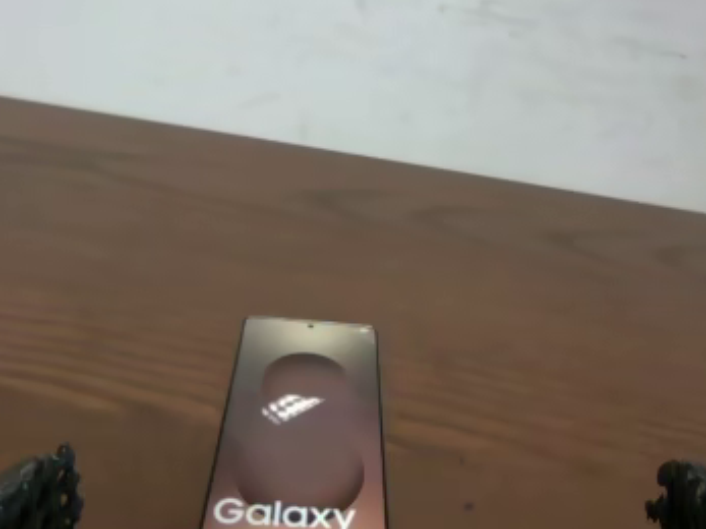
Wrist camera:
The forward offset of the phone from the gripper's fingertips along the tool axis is 128 millimetres.
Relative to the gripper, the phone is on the left.
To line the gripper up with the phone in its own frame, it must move 138 millimetres down.
